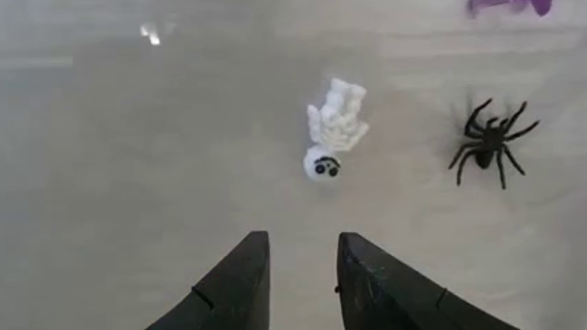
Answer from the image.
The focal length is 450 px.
Given point (449, 183) and point (144, 56), return the one farther from the camera.
Answer:
Point (449, 183).
What's the camera depth reading for point (365, 20)?
Answer:
14.8cm.
Can you tell how far point (369, 55) is from the camera?
Answer:
15.2cm.
Tell me how far it is between point (558, 83) and point (459, 4).
Answer:
4.9cm.
